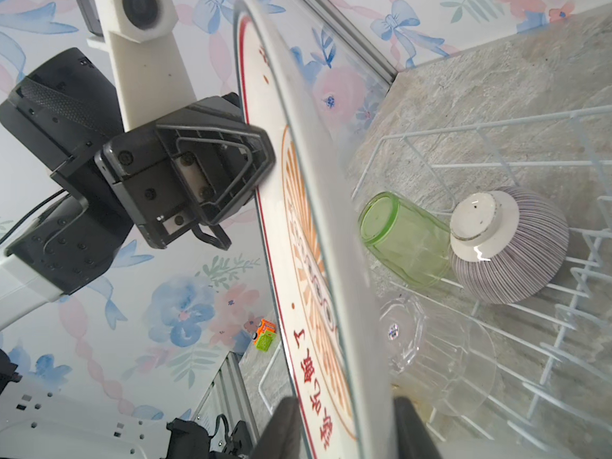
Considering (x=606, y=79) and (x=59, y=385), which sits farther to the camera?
(x=59, y=385)

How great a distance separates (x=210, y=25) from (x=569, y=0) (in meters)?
0.616

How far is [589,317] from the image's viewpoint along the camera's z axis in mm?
263

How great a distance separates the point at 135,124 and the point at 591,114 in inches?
16.03

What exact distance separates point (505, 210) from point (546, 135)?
0.157 metres

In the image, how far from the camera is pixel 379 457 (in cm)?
6.9

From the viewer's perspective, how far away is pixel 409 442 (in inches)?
2.92

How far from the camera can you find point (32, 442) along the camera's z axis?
0.437m

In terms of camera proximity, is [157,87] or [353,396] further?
[157,87]

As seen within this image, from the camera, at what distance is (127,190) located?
8.60 inches

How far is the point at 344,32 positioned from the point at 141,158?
703 mm

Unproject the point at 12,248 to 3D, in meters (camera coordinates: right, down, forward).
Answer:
(-0.224, 0.013, 0.303)

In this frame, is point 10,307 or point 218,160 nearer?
point 218,160

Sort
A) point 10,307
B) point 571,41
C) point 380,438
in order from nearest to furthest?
point 380,438, point 10,307, point 571,41

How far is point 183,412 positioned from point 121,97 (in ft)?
2.584

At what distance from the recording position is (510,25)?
0.517m

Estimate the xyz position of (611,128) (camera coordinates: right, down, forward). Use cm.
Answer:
(30.1, -9.3, 31.6)

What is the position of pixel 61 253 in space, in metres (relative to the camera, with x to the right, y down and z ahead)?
(-0.188, 0.017, 0.302)

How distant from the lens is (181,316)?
799 mm

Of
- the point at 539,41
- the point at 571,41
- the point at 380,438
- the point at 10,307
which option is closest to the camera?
the point at 380,438

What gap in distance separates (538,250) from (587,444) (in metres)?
0.132

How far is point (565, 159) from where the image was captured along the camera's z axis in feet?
1.130

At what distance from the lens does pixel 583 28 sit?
39.5cm
